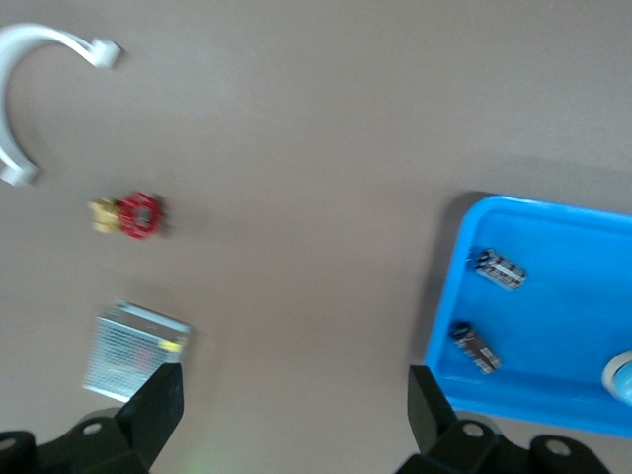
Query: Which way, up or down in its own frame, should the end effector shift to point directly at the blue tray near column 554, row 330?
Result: Down.
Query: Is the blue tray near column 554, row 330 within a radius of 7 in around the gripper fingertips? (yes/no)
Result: No.
